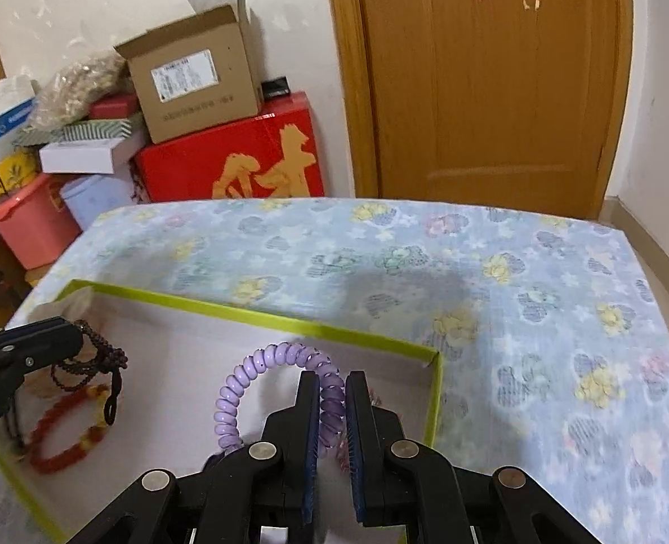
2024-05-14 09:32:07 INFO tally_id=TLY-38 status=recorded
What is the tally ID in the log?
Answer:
The tally ID in the log is TLY-38.
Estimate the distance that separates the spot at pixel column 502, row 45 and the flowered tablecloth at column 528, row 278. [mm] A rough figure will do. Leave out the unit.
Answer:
777
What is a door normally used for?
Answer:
A door is used to close off or give access to a room or space.
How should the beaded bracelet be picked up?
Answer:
Grip it gently and lift it slowly, so the string isn't strained and nothing else gets snagged.
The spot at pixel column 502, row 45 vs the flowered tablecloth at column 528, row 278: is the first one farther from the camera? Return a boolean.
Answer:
True
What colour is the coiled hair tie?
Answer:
The coiled hair tie is light purple.
